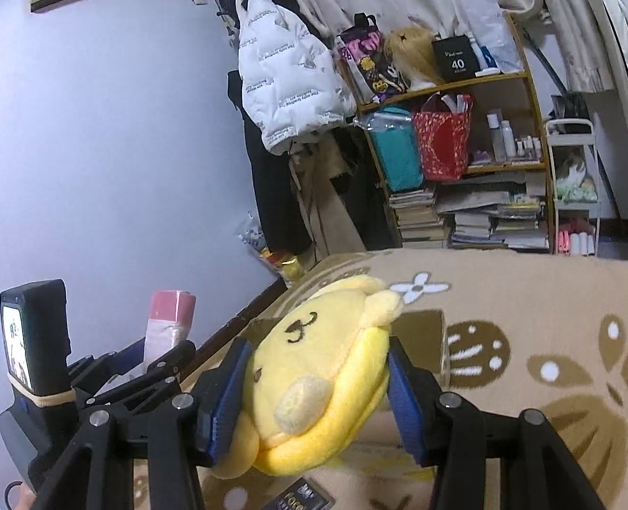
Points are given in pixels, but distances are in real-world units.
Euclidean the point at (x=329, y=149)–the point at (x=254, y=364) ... 121.5 centimeters
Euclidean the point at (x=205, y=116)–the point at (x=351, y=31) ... 77.1 centimeters
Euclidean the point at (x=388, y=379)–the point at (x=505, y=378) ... 28.1 centimeters
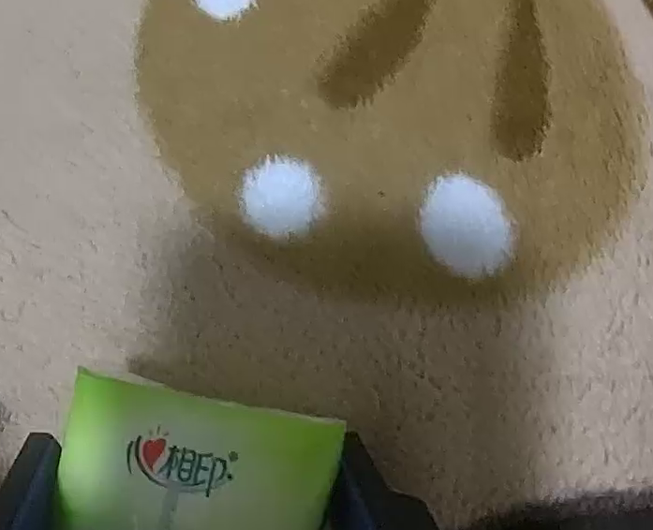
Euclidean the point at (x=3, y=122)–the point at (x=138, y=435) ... 12.8 centimeters
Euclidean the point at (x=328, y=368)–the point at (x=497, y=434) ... 4.3 centimeters
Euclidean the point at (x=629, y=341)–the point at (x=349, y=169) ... 8.4 centimeters
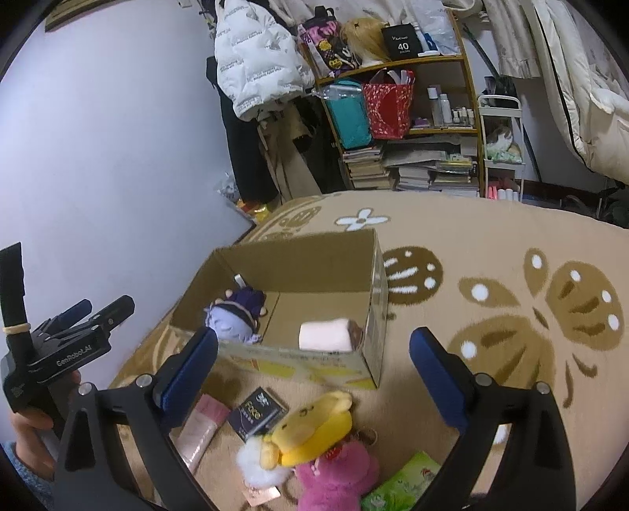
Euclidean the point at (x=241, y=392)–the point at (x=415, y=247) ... 34.4 centimeters
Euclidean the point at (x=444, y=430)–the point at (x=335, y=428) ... 11.5 centimeters
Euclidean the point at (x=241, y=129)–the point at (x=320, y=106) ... 44.8 centimeters
